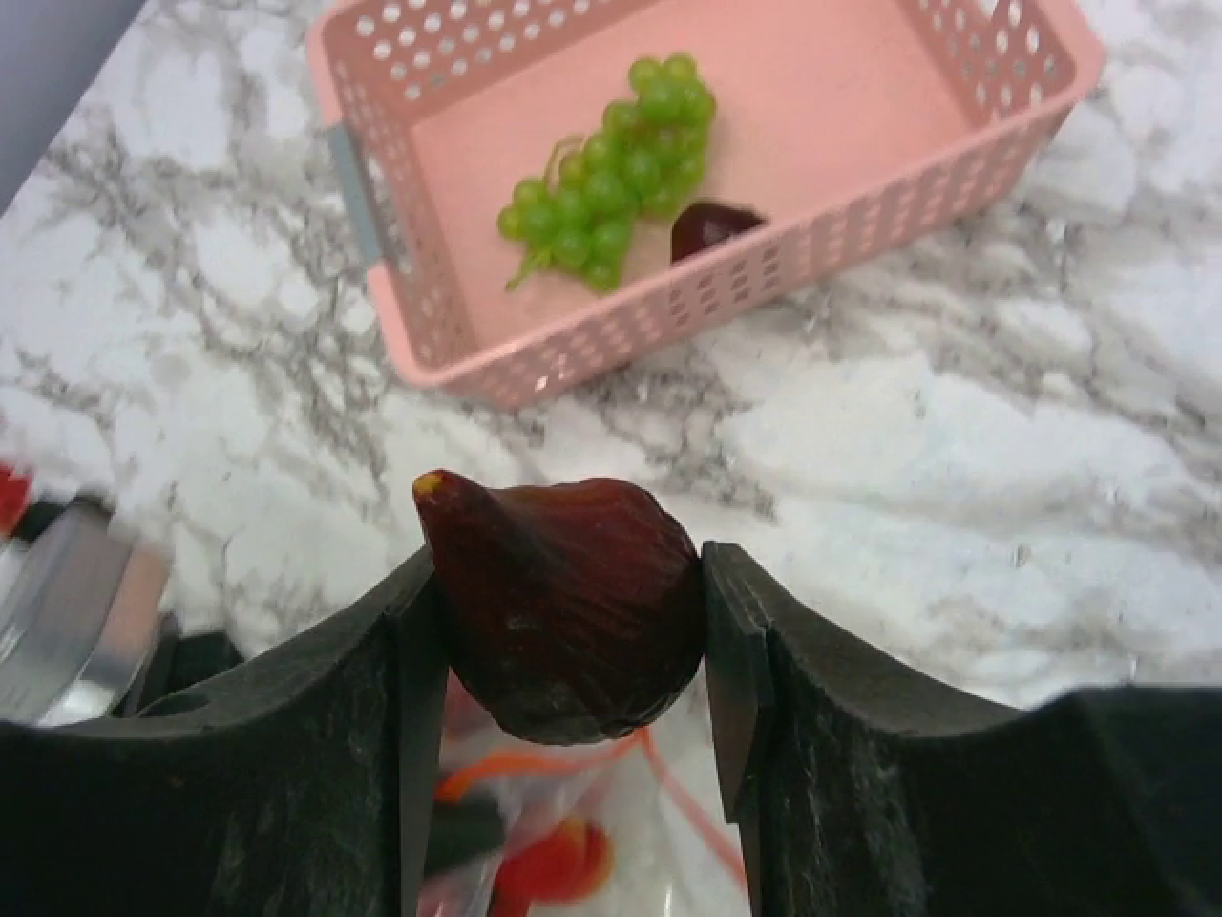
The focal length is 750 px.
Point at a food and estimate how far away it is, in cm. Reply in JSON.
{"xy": [569, 583], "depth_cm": 11.8}
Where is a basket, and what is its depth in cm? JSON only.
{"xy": [881, 119], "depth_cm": 37.2}
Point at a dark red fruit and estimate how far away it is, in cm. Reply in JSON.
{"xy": [707, 224], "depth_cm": 33.5}
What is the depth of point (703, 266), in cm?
29.2
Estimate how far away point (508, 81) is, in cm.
42.6
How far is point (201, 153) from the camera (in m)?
0.475
